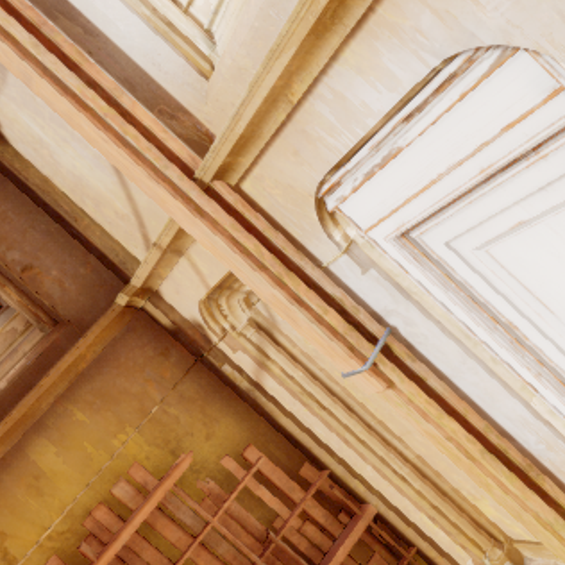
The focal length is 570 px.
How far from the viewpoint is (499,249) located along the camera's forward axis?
2.91 meters

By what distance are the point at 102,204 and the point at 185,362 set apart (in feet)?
5.44

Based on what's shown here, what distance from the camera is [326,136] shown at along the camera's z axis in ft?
8.87

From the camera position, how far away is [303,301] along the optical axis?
133 inches

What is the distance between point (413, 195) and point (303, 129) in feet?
2.09

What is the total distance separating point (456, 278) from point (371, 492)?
3117 mm

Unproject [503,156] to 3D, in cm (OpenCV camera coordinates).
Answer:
(93, -54, 233)

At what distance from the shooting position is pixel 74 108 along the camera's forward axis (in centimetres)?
315

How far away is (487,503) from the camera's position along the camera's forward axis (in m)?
5.34

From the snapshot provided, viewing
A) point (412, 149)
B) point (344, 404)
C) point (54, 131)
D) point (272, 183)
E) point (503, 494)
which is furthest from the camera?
point (344, 404)

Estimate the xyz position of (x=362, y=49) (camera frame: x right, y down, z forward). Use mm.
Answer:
(328, -961, 2232)

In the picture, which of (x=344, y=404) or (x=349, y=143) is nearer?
(x=349, y=143)

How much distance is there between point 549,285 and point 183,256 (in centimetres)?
267

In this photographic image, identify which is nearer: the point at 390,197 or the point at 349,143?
the point at 349,143

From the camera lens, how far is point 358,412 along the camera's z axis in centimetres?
536

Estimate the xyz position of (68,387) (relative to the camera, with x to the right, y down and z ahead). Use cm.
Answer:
(-192, 90, 536)

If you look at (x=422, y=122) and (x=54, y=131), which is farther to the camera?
(x=54, y=131)

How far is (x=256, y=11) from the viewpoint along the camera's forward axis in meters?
2.64

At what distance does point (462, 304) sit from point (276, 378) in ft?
8.28

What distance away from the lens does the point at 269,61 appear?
236 cm

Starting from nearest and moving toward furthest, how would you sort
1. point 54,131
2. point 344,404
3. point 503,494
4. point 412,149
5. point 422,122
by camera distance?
point 422,122 → point 412,149 → point 503,494 → point 54,131 → point 344,404

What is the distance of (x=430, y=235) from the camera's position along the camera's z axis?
305 centimetres

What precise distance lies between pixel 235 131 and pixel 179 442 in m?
3.55
